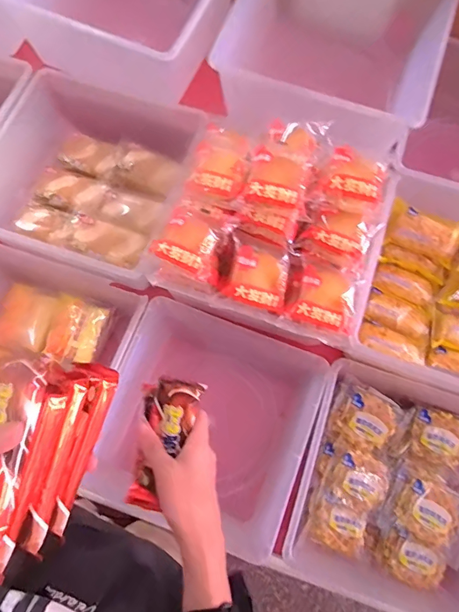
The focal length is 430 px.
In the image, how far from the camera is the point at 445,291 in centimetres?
68.9

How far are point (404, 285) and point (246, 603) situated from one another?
1.643 feet

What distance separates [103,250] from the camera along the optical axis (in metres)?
0.678

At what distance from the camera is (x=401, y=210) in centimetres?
67.4

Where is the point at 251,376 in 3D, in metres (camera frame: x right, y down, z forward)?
(0.039, 0.125, 0.753)

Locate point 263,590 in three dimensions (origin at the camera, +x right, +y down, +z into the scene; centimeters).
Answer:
(10.4, 87.8, 131.5)

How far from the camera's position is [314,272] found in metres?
0.569

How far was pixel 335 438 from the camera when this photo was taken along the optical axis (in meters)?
0.691

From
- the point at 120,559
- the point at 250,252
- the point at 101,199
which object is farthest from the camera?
the point at 101,199

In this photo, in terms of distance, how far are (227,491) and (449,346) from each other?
0.433m

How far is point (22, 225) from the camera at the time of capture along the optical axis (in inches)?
27.13

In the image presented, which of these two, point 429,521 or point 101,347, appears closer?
point 429,521

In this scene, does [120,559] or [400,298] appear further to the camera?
[400,298]

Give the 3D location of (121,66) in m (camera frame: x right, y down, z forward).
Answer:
(-0.234, -0.516, 0.918)

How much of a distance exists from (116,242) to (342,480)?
0.514 metres

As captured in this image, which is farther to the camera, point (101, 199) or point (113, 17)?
point (113, 17)

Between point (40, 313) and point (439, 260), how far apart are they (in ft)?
2.304

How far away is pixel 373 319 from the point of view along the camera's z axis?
679 mm

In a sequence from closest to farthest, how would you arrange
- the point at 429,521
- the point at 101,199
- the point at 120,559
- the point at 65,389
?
the point at 65,389, the point at 120,559, the point at 429,521, the point at 101,199

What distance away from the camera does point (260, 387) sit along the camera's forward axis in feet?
2.450

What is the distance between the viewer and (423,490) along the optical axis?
2.080ft

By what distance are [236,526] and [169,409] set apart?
0.343m

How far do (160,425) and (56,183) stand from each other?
48.5cm
